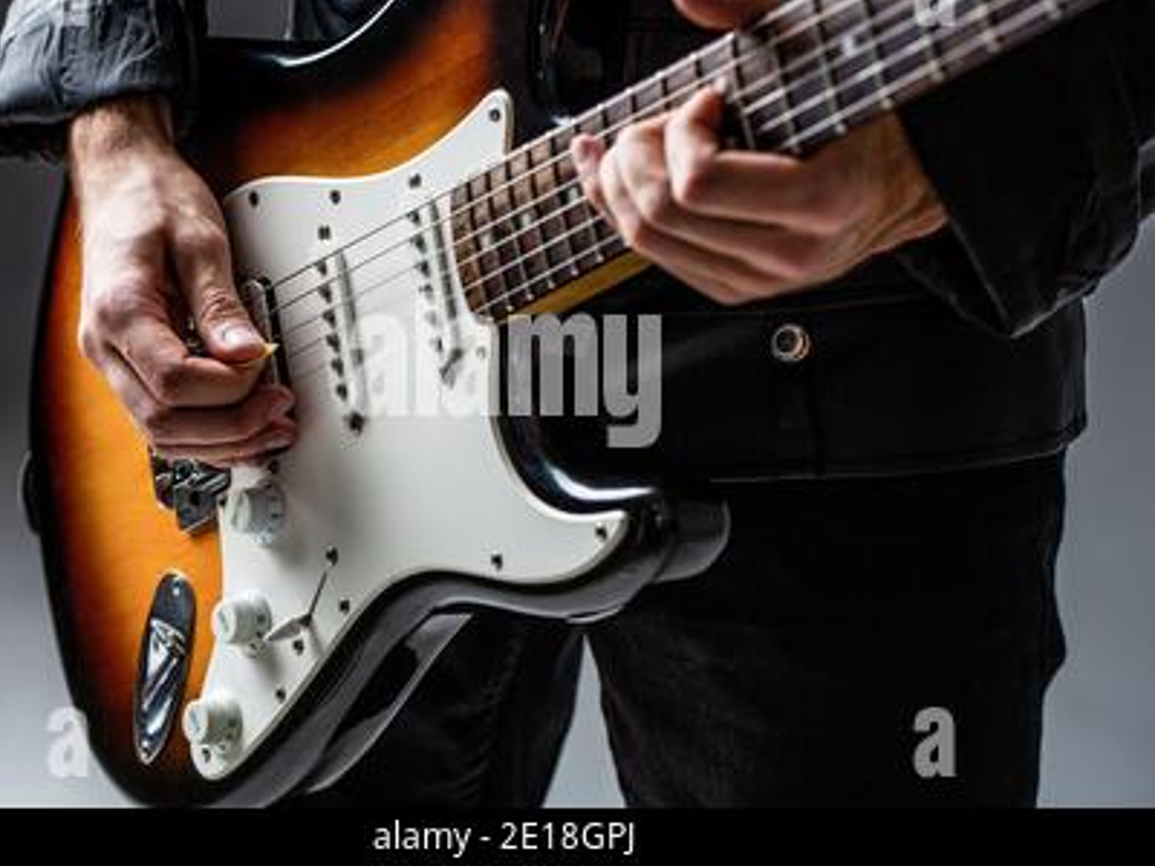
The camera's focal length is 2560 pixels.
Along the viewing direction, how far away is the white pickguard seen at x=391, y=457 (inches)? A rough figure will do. 40 in.
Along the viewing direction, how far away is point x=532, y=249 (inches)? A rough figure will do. 37 in.
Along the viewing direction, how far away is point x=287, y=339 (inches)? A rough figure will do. 42 in.
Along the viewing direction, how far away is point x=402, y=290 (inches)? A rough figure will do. 40 in.
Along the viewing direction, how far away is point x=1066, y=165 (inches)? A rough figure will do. 34 in.
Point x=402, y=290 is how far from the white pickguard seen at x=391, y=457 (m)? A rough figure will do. 0.07 m.
